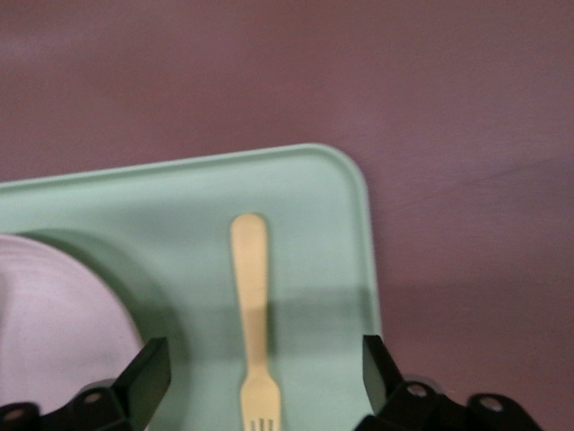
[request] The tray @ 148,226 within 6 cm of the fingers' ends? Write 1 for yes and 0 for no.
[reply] 0
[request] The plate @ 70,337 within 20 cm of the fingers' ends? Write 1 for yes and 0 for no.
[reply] 1
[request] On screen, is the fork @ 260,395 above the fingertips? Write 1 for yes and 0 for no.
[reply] 0
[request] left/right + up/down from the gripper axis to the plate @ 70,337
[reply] 13.8 cm left, 3.0 cm down
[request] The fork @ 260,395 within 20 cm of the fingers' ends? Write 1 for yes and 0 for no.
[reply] 1
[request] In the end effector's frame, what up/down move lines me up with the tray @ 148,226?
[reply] 4.5 cm up
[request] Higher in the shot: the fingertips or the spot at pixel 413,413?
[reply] the fingertips
